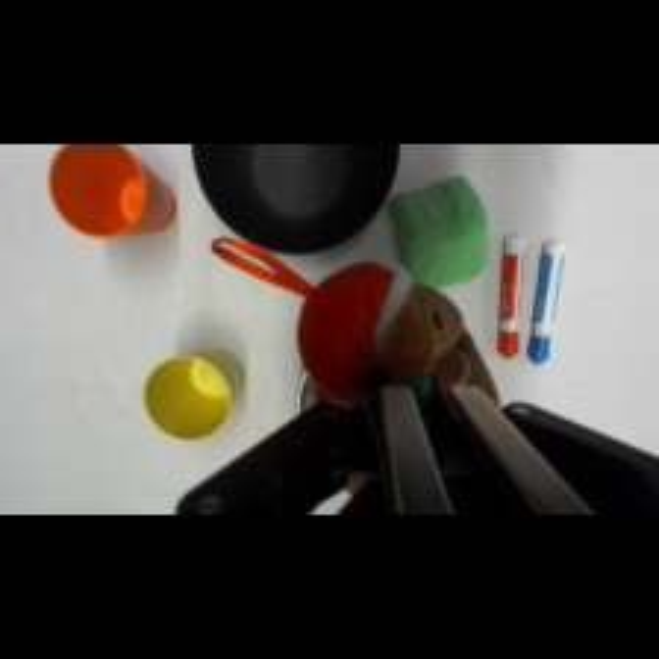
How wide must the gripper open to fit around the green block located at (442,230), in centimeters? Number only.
7.9
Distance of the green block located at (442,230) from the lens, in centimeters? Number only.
32.4
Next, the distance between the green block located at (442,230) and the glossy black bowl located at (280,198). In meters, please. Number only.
0.163
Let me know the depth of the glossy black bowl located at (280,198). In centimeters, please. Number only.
36.2
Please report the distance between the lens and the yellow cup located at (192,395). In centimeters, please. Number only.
38.9
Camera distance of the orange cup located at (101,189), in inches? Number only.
13.2
